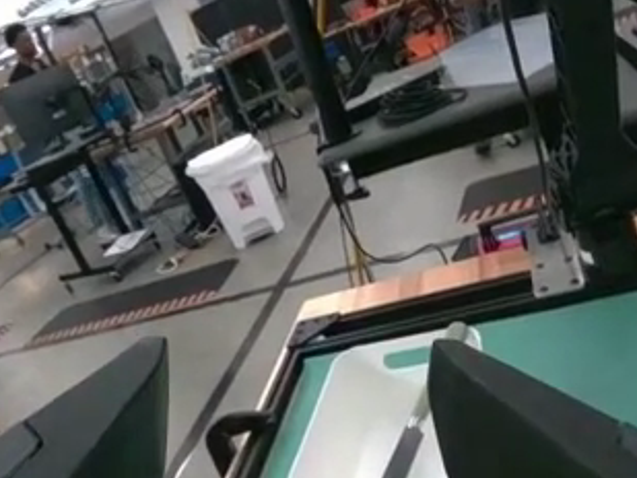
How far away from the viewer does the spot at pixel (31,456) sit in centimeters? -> 6 cm, roughly.
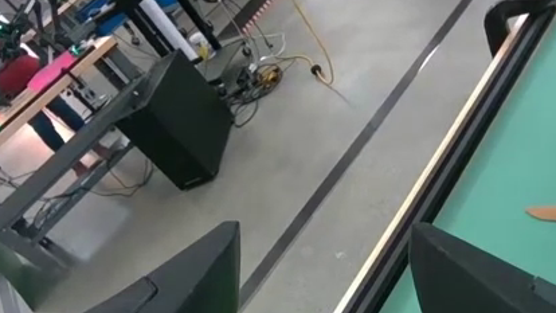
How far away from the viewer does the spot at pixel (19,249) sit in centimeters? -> 260 cm, roughly.
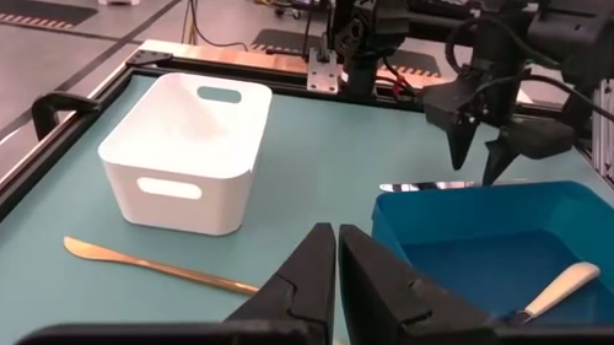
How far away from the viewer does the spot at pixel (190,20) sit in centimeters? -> 111 cm, roughly.
